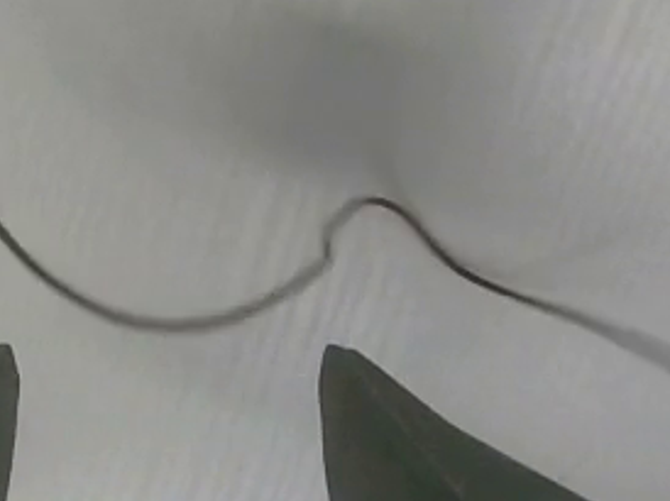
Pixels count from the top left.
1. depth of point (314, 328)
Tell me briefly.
Point (314, 328) has a depth from the camera of 9.1 inches.
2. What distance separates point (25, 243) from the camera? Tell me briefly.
Point (25, 243) appears at a camera distance of 9.2 inches.
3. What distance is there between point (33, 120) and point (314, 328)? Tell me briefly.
The straight-line distance between point (33, 120) and point (314, 328) is 3.3 inches.
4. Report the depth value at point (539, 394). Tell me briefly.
The estimated depth of point (539, 394) from the camera is 9.1 inches.
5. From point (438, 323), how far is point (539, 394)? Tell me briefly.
The distance from point (438, 323) to point (539, 394) is 1.1 inches.
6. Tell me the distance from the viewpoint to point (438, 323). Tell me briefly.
The camera is separated from point (438, 323) by 9.0 inches.
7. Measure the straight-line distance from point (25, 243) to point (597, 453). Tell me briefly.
The Euclidean distance from point (25, 243) to point (597, 453) measures 5.8 inches.
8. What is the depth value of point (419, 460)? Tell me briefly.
Point (419, 460) has a depth from the camera of 4.0 inches.
